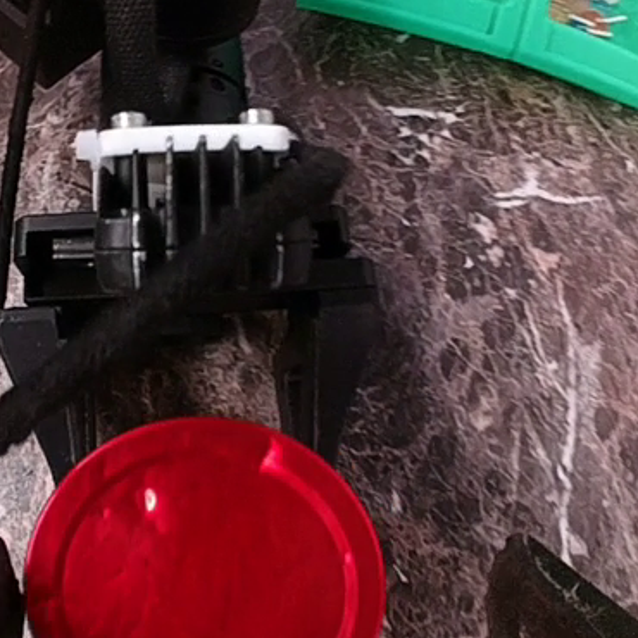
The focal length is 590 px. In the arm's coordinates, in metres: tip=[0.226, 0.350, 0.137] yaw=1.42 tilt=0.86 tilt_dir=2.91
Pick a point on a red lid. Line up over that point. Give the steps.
Red lid: at (206, 559)
Going straight down, the gripper lands at: (254, 576)
Gap right in the image ~ -0.009 m
Gap up in the image ~ 0.003 m
Image right, in the arm's axes = (cos(yaw), sin(yaw)) = (cos(1.42), sin(1.42)) = (0.150, 0.989)
Image up, in the arm's axes = (-sin(yaw), cos(yaw)) = (-0.989, 0.150)
Move = gap right * image right + gap up * image up = -0.009 * (0.150, 0.989) + 0.003 * (-0.989, 0.150) = (-0.004, -0.008) m
New position = tip + move = (0.226, 0.350) + (-0.004, -0.008) = (0.222, 0.342) m
Distance to move = sqrt((-0.004)**2 + (-0.008)**2) = 0.009 m
Lined up to begin with (within 0.02 m)? 0.009 < 0.02, so yes
